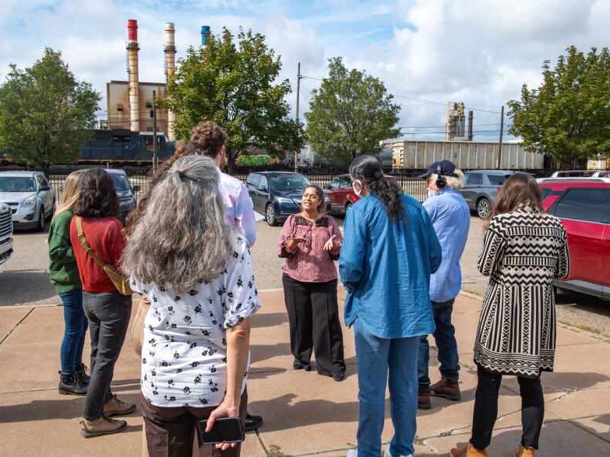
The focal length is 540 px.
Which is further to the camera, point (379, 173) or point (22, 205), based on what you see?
point (22, 205)

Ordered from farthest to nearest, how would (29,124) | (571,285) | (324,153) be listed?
1. (324,153)
2. (29,124)
3. (571,285)

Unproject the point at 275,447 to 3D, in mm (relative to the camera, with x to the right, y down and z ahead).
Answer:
(-196, 1449, 3598)

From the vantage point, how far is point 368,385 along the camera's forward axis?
3068mm

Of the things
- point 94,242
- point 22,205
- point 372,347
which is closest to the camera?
point 372,347

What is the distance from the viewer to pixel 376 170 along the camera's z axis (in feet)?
10.5

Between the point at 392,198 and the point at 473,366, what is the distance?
278cm

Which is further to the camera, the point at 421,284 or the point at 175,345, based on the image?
the point at 421,284

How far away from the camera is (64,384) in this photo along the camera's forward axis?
439cm

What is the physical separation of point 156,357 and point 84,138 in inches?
1257

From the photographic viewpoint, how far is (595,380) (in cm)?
476

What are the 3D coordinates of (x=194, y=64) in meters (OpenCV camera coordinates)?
(-4.55, -6.76, 22.41)

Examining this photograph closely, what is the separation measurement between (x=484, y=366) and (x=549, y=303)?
1.75 feet

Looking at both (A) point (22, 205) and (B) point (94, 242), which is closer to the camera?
(B) point (94, 242)

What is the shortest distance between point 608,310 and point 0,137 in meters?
30.1

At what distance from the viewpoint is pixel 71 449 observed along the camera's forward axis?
3.56m

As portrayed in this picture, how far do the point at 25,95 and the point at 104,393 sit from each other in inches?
1186

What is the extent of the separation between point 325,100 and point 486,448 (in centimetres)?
3143

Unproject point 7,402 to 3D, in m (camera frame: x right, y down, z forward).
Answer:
(-2.31, 1.36, 4.27)

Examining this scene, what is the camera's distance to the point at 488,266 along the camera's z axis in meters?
3.24

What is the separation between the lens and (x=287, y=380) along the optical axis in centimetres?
479

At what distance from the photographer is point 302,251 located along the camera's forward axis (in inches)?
194

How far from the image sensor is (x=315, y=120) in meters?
33.7
